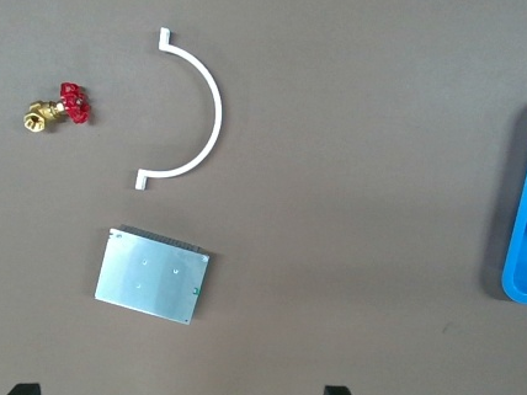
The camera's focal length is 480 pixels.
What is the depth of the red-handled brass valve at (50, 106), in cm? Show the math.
Real span ~ 7.4 cm
Opposite edges: (28, 111), (86, 100)
Apparent span = sqrt((86 - 28)**2 + (111 - 100)**2) = 59 px
Distance = focal length * real span / apparent span = 480 * 7.4 / 59 = 60.2 cm
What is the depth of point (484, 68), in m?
0.584
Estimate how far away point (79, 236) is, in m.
0.646
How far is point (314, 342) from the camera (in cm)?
66.9
